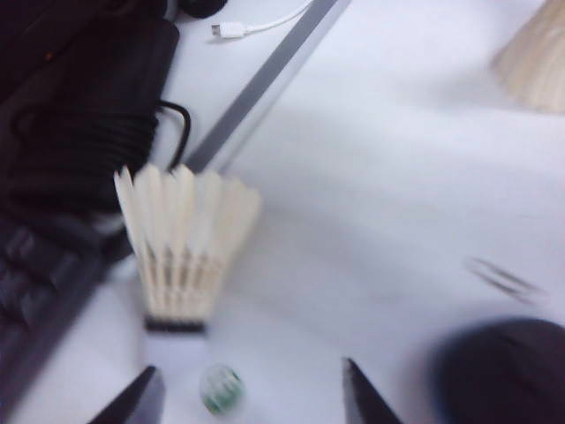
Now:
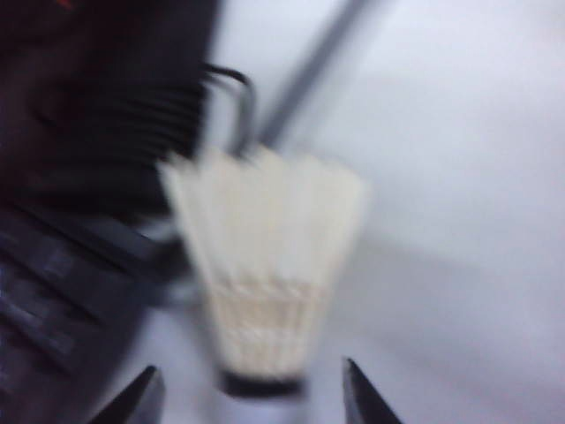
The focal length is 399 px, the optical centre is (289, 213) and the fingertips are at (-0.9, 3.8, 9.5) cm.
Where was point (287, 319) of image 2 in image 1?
[192, 281]
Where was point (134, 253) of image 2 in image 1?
[89, 243]
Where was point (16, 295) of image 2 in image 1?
out of view
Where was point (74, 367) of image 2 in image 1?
[35, 322]
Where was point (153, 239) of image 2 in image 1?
[104, 233]
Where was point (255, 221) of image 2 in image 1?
[175, 214]
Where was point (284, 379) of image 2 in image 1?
[188, 322]
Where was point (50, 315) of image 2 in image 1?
[19, 285]
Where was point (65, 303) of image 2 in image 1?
[31, 276]
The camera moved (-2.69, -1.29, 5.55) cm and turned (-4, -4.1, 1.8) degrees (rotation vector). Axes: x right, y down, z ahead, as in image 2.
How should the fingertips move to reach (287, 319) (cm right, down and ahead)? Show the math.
Same point in image 1: (192, 281)
Lens distortion: small
Without the rotation = (192, 281) rotated by (4, 4.1, -1.8) degrees = (224, 254)
Disparity in y = 254 − 319 = -65 px
Pixels from centre = 254 − 213 = 41 px
Depth = (focal length × move down − pixels from centre × move ahead) / disparity = (399 × (-1.29) − 41 × 5.55) / (-65) = (-514.71 − 227.55) / (-65) = -742.26 / (-65) = 11.4 cm
Right of the camera = (x − centre x) × depth / focal length = (287 − 289) × 11.4 / 399 = -0.1 cm
Down from the camera = (y − centre y) × depth / focal length = (319 − 213) × 11.4 / 399 = 3.0 cm
Offset = (right, down, depth) − fingertips = (-0.1, 3.0, 11.4) − (-0.9, 3.8, 9.5) = (0.8, -0.8, 1.9) cm
Would closing now pinch that exact spot? no
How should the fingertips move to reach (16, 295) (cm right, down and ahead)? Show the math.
Same point in image 1: out of view, so can't triangulate
Estimated depth ≈ 15.7 cm
Right of the camera = (x − centre x) × depth / focal length = (16 − 289) × 15.7 / 399 = -10.7 cm
Down from the camera = (y − centre y) × depth / focal length = (295 − 213) × 15.7 / 399 = 3.2 cm
Offset = (right, down, depth) − fingertips = (-10.7, 3.2, 15.7) − (-0.9, 3.8, 9.5) = (-9.8, -0.6, 6.2) cm
Would closing now pinch that exact spot? no
